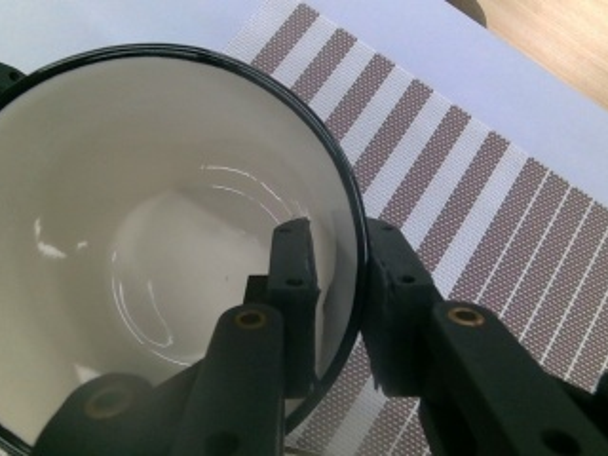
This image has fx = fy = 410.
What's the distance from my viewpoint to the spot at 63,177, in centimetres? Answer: 9.2 centimetres
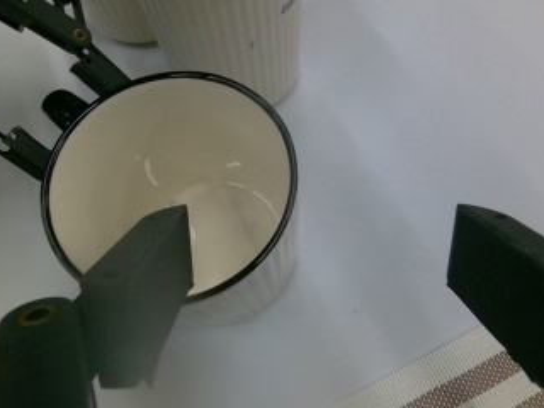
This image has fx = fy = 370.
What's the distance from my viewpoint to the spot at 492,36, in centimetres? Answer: 26.4 centimetres
